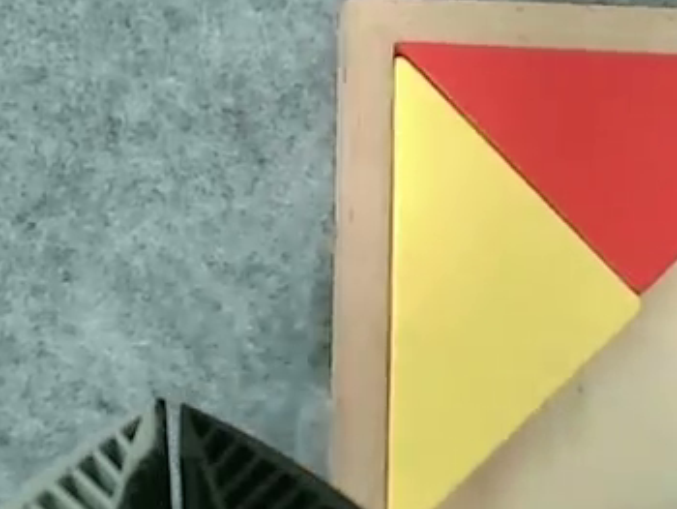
> Looking at this photo, what's the depth of the red triangle near (631,122), in meters? Tell me briefly.
In camera coordinates, the red triangle near (631,122) has a depth of 0.181m.
> What's the camera depth reading for the yellow triangle near (486,268), in meters? Tell me briefly.
From the lens, the yellow triangle near (486,268) is about 0.173m away.
> Let me know the depth of the spot at (235,177). Use meters. Tell me briefly.
In camera coordinates, the spot at (235,177) has a depth of 0.182m.
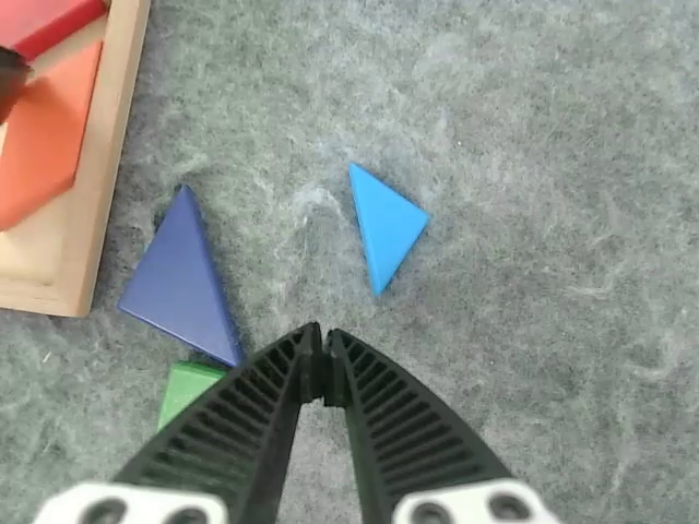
> Looking at this photo, what's the depth of the spot at (482,384), in meters? Tell me briefly.
In camera coordinates, the spot at (482,384) has a depth of 0.181m.
> What's the camera depth reading for the carpet near (546,164), in meters? Tell me briefly.
From the lens, the carpet near (546,164) is about 0.188m away.
> Let me know the depth of the spot at (323,237). Use meters. Tell me briefly.
In camera coordinates, the spot at (323,237) has a depth of 0.180m.
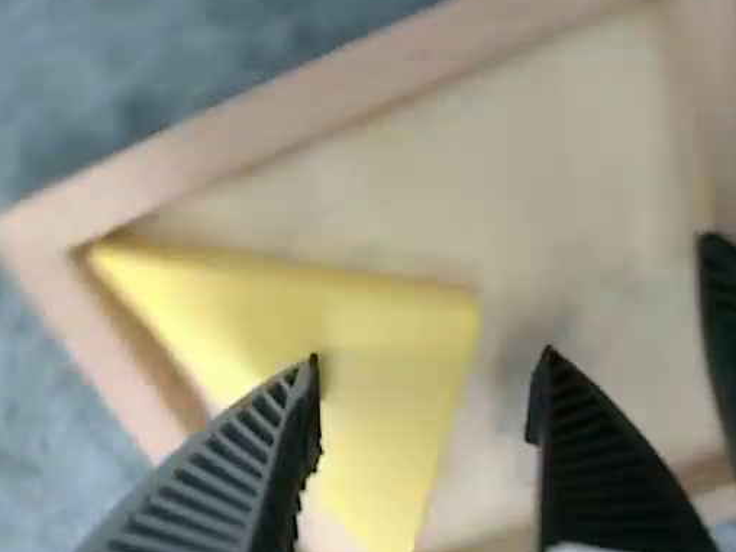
> Looking at this photo, what's the depth of the tray near (364,90), in meters? Tell me briefly.
In camera coordinates, the tray near (364,90) has a depth of 0.102m.
> What's the camera depth reading for the spot at (735,532), in meters? Tell me briefly.
From the lens, the spot at (735,532) is about 0.152m away.
> Let me know the depth of the yellow triangle near (290,322). Use meters. Tell me briefly.
In camera coordinates, the yellow triangle near (290,322) has a depth of 0.121m.
